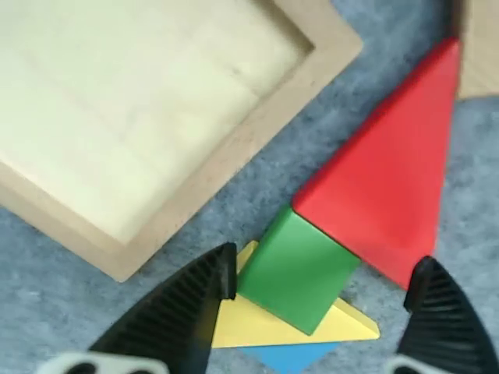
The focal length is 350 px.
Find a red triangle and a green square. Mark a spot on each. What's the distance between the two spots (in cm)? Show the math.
Red triangle: pixel (390, 179), depth: about 11.1 cm
Green square: pixel (300, 269), depth: about 12.3 cm
Offset in the image plane: about 4.1 cm
Depth offset = 12.3 - 11.1 = 1.2 cm
Total distance = sqrt(offset in the image plane^2 + depth offset^2) = sqrt(4.1^2 + 1.2^2) = 4.3 cm
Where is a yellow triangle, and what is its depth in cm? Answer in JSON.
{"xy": [257, 327], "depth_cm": 14.3}
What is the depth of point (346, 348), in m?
0.16
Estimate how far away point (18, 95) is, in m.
0.11
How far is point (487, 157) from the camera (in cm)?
11.7
